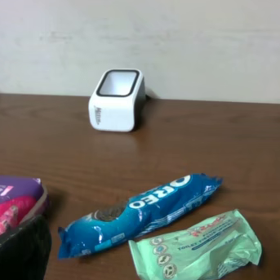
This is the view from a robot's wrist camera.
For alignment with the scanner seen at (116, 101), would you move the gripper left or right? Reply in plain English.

Relative to my fingers, the scanner seen at (116, 101) is on my left.

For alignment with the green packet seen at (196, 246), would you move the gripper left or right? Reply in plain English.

Relative to my fingers, the green packet seen at (196, 246) is on my right.

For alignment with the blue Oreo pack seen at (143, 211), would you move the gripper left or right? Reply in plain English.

Relative to my fingers, the blue Oreo pack seen at (143, 211) is on my left.

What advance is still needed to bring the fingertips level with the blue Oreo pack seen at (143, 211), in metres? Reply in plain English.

Moving straight along its axis, the tool tip reaches the level of the blue Oreo pack seen at (143, 211) after 0.16 m.

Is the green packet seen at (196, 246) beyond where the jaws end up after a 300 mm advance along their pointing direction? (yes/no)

no

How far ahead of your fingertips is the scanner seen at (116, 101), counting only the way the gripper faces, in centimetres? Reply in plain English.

Along the gripper's pointing direction, the scanner seen at (116, 101) lies ahead of the fingertips by 39 cm.

